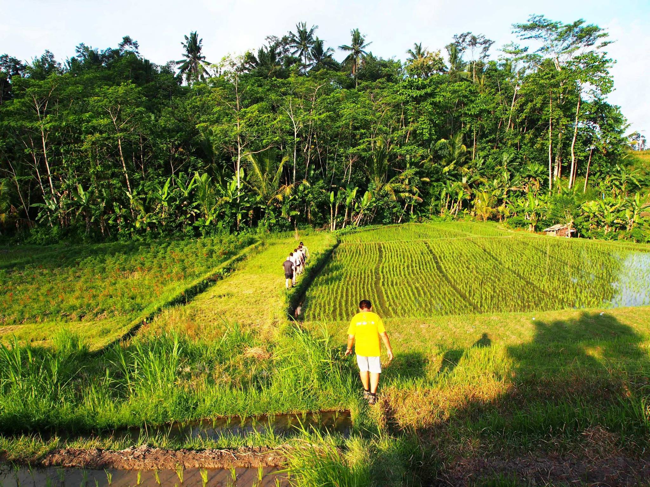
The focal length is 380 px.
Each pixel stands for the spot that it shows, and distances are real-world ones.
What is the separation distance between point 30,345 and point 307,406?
4494 millimetres

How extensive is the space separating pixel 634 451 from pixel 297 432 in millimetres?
2885

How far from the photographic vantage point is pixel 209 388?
440cm

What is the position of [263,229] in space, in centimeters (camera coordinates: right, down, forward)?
(-281, -64, 1730)

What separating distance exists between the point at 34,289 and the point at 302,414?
8719 mm

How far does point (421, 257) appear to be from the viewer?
494 inches

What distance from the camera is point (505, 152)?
22.7m

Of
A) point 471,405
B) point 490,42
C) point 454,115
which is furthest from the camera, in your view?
point 490,42

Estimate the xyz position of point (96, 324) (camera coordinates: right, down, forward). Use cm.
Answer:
(-438, 155, 728)

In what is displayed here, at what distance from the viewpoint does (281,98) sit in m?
18.4

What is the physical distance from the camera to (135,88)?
1588 cm

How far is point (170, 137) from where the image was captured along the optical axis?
18047 millimetres

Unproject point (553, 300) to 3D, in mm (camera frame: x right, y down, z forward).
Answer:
(4846, 1214, 8062)

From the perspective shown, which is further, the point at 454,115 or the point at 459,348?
the point at 454,115

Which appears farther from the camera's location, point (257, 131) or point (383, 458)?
point (257, 131)

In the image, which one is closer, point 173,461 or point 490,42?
point 173,461

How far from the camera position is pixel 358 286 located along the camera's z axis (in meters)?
9.70

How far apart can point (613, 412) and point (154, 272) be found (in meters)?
10.5

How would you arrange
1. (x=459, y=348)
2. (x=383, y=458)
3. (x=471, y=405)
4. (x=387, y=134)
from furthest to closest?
(x=387, y=134) > (x=459, y=348) > (x=471, y=405) > (x=383, y=458)

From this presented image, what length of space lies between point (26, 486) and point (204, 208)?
45.4 ft

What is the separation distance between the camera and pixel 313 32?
35.6m

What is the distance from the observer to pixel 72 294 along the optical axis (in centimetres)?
894

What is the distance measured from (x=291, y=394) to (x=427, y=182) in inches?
798
